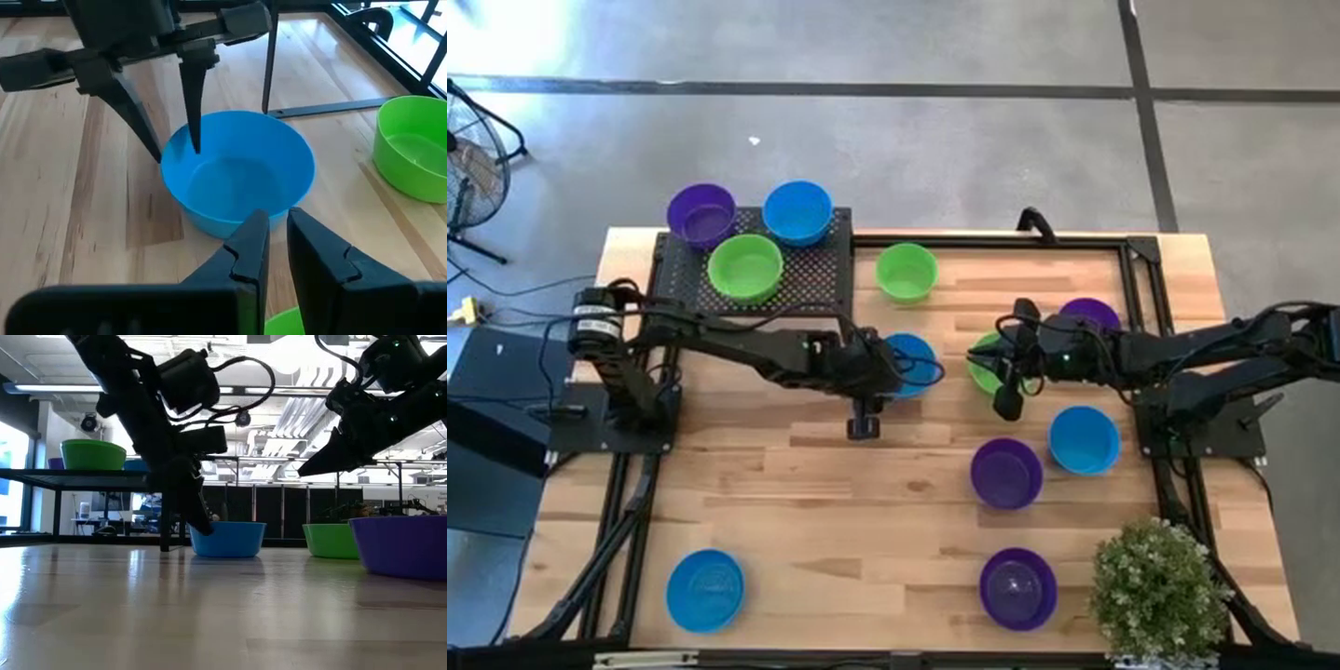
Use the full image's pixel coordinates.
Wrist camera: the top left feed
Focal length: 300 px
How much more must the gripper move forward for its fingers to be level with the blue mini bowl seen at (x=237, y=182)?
6.3 in

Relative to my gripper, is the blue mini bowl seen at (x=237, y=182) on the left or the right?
left

